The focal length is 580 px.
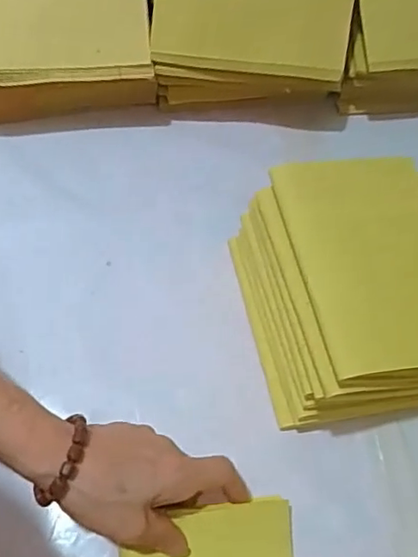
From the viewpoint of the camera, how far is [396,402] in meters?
0.419

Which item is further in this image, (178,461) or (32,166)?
(32,166)

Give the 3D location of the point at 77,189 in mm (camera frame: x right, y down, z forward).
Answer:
(-115, -78, 500)

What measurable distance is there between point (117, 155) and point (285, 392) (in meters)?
0.257

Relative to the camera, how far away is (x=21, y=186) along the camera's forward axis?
0.499 m

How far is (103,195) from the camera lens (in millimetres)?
500

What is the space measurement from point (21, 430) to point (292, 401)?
186mm

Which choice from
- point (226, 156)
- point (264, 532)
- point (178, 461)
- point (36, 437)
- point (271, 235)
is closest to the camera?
point (36, 437)

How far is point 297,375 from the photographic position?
0.395 m

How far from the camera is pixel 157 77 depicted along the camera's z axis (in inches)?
20.00

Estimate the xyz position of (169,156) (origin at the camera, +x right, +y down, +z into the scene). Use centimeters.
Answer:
(-3.8, -11.0, 52.8)

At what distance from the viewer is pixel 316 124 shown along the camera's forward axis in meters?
0.570

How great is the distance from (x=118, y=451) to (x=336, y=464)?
0.561 ft

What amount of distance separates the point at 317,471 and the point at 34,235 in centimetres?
29.1

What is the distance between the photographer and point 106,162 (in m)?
0.513

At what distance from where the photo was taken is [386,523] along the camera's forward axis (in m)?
0.407

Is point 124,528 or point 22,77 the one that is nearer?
point 124,528

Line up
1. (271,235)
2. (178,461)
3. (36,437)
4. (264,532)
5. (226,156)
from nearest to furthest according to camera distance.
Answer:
(36,437)
(178,461)
(264,532)
(271,235)
(226,156)

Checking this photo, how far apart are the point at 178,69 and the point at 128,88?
4.7 centimetres

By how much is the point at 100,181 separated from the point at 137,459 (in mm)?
263

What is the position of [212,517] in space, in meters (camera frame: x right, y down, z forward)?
(0.001, 0.155, 0.375)

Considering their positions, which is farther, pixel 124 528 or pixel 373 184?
pixel 373 184

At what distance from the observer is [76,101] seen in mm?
515
